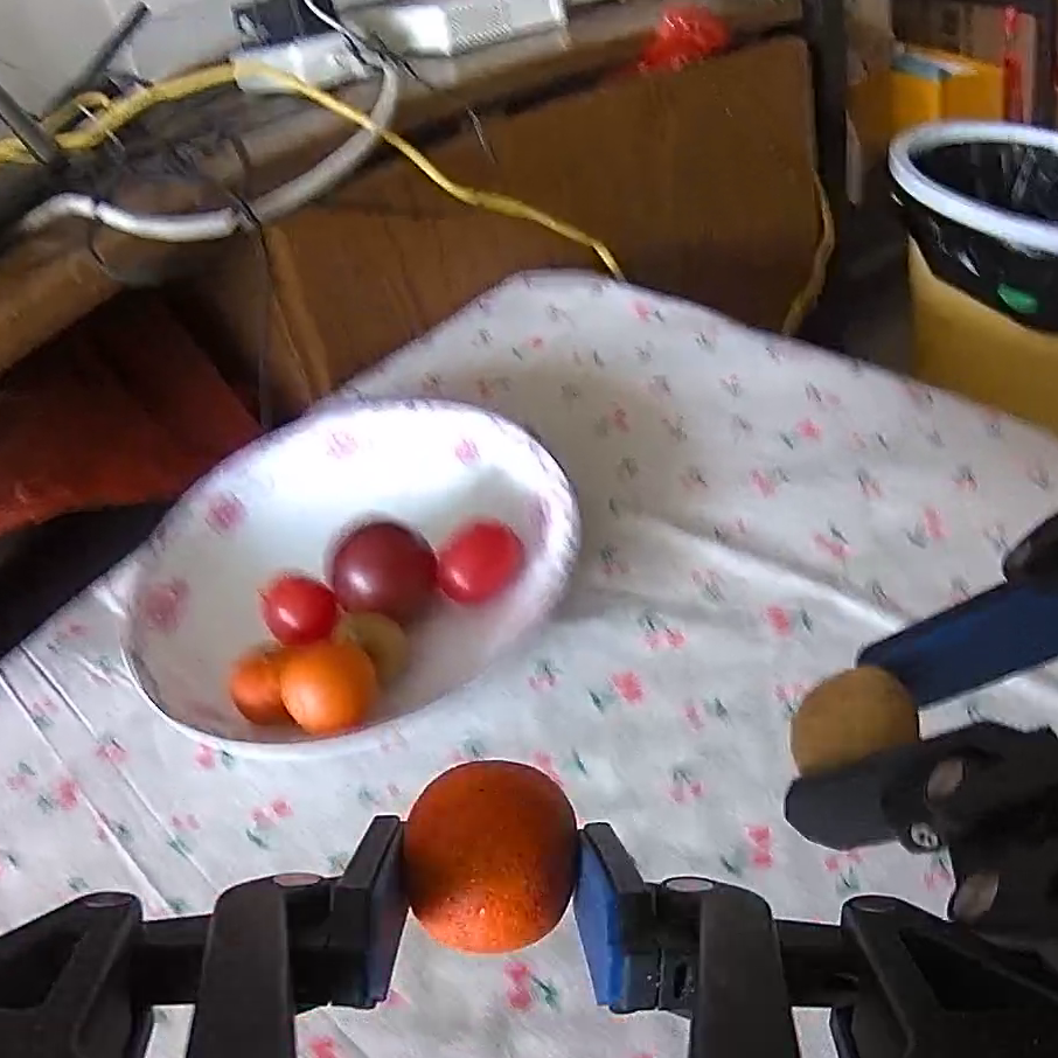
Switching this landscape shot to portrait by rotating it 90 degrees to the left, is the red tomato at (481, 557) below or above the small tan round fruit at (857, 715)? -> below
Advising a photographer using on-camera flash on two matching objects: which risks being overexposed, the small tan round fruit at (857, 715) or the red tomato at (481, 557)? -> the small tan round fruit
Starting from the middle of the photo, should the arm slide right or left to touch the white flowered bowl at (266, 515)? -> left
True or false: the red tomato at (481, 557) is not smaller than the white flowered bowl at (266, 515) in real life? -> false
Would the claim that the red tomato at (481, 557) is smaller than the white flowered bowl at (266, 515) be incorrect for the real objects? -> no
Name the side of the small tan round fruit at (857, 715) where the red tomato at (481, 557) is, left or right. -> left
